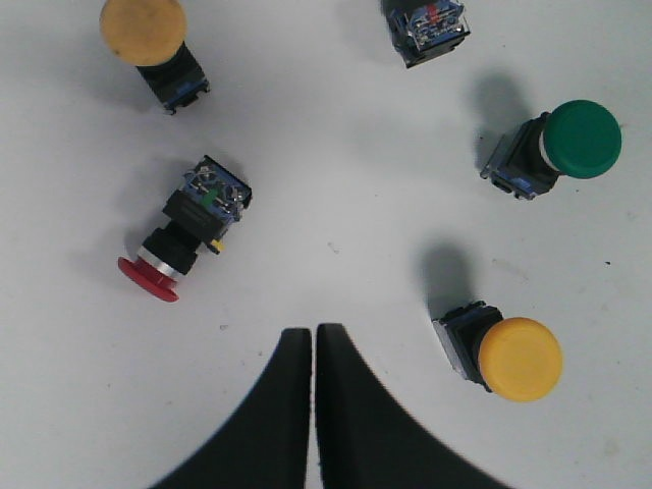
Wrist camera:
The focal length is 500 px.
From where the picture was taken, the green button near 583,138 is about 24.1 cm away.
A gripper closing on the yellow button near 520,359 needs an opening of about 3.8 cm.
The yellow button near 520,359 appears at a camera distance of 23.1 cm.
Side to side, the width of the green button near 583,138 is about 3.8 cm.
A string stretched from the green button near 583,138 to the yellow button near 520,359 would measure 10.9 cm.
